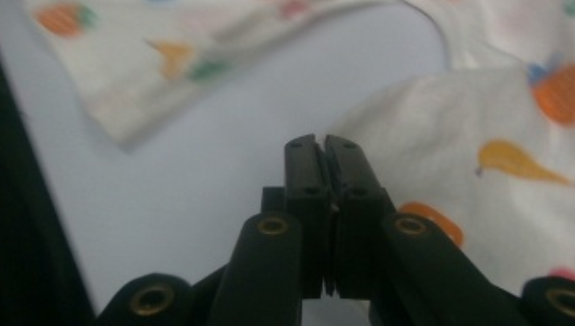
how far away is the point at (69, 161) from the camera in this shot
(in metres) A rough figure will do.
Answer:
Somewhere near 0.17 m.
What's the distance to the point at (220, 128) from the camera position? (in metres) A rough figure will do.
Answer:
Looks like 0.17 m.
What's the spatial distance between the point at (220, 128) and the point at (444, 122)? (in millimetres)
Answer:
Looks like 100 mm.
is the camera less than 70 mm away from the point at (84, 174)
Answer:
nope
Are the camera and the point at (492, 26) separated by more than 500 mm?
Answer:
nope
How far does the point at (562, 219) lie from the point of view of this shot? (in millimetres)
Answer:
Estimated at 143 mm.
